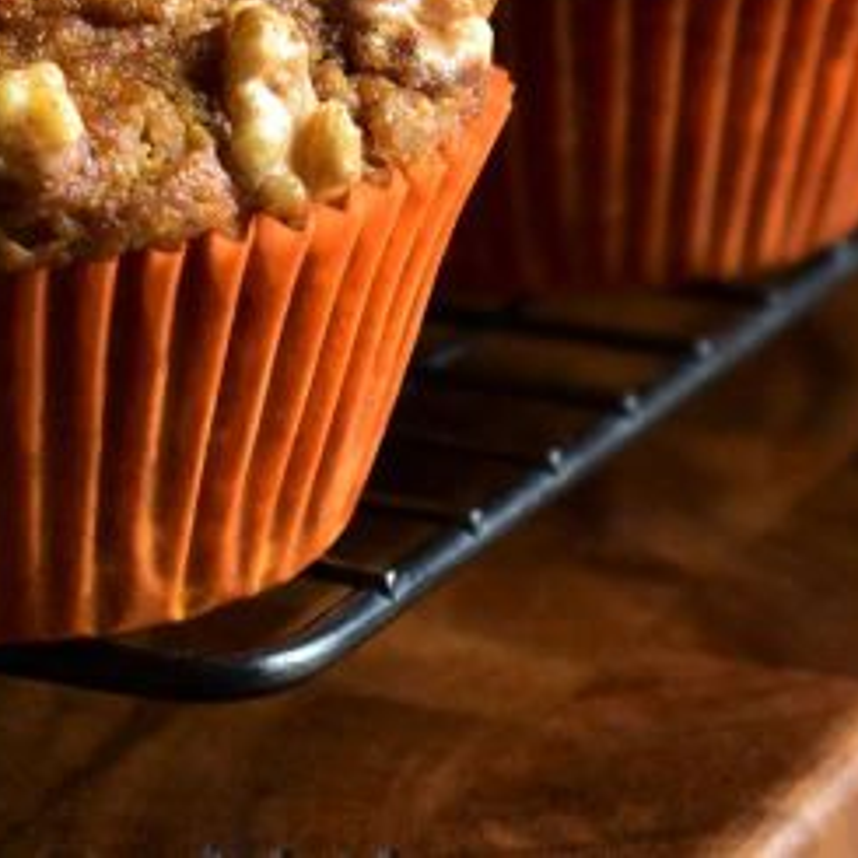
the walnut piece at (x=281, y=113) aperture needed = 0.8 centimeters
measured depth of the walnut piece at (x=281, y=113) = 35.6 centimeters
